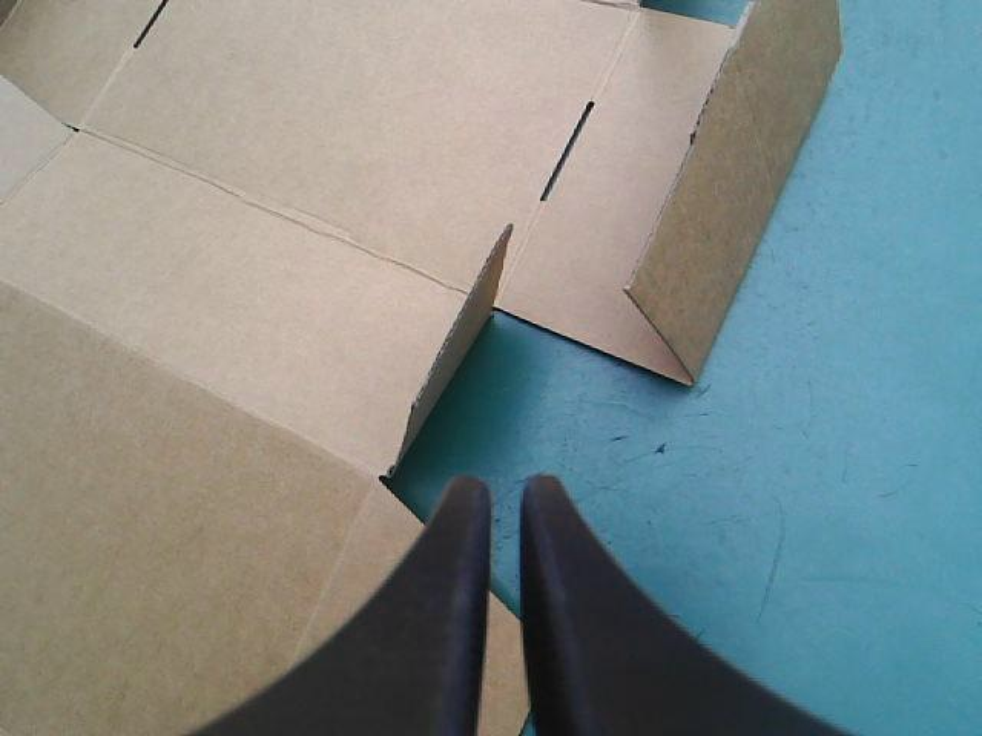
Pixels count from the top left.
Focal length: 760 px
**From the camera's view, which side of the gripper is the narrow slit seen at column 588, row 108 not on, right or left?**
left

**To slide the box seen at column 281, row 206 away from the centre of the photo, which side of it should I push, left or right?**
right

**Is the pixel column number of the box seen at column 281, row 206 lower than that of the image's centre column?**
yes

